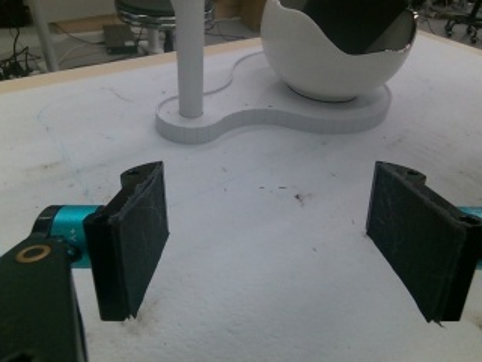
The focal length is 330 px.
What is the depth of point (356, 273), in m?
0.185
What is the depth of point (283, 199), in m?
0.225
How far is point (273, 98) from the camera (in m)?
0.306
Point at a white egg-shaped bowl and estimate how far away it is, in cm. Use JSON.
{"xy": [329, 74], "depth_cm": 27.0}
